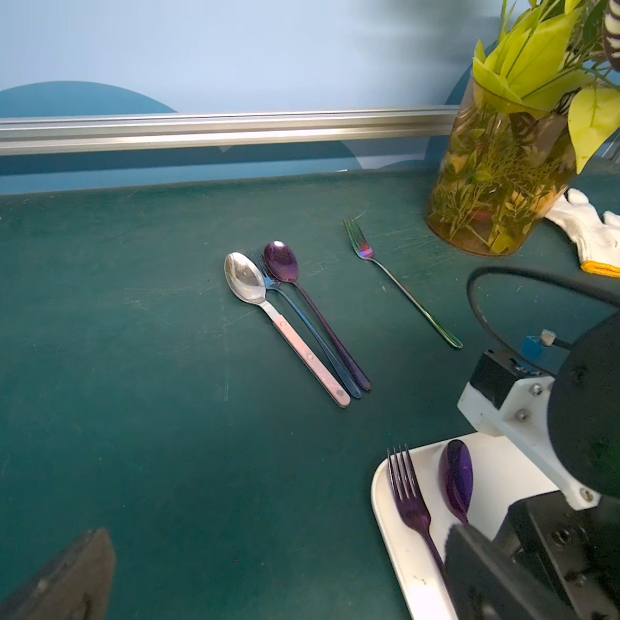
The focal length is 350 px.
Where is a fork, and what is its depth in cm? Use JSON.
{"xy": [356, 237], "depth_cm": 46.4}
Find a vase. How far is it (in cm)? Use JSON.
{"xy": [508, 164], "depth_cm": 39.0}
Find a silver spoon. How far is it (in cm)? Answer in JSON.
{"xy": [246, 280], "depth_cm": 38.1}
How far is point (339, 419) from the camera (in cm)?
31.4
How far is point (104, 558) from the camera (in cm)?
8.7
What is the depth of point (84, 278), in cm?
39.9
